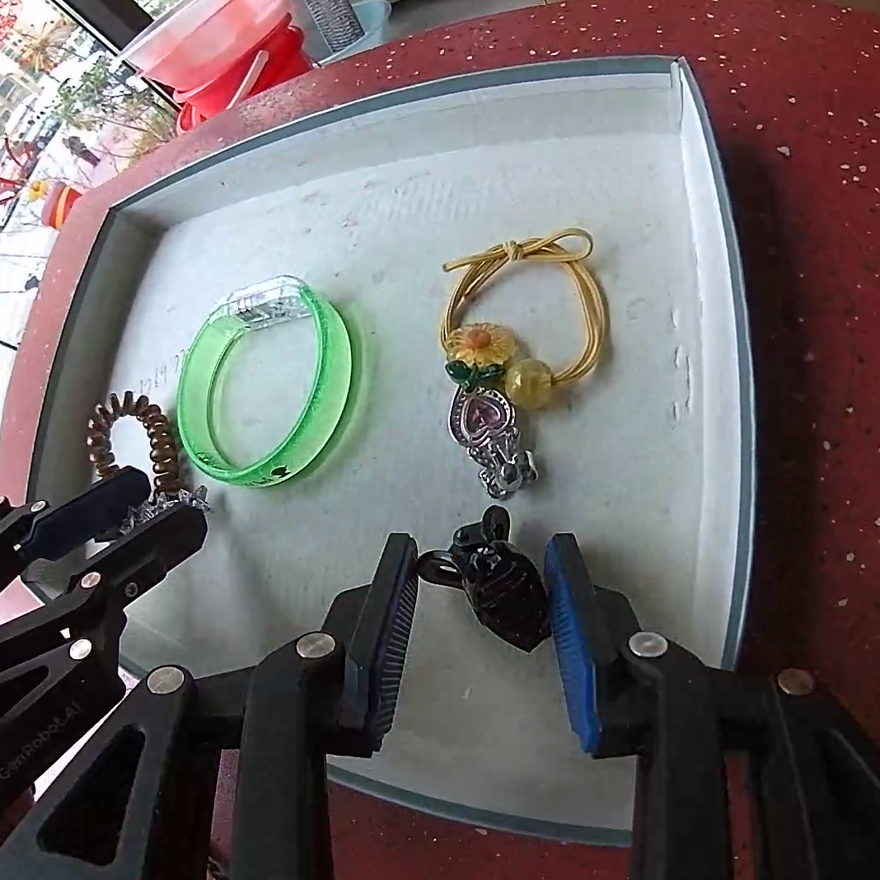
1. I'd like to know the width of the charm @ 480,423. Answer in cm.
about 1.5cm
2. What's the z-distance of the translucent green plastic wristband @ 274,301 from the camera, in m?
about 0.167m
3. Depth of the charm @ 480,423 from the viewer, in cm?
about 13.6cm
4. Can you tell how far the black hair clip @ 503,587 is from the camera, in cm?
about 10.8cm
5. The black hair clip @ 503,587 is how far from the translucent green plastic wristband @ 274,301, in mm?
about 126mm
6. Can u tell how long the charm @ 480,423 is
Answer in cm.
about 3.1cm
